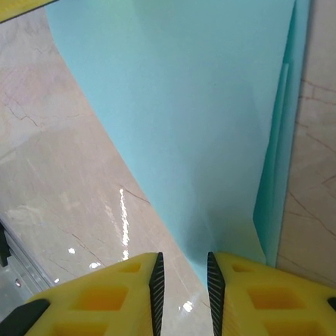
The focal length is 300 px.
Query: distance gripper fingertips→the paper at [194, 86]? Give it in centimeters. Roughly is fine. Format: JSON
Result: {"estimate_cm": 6}
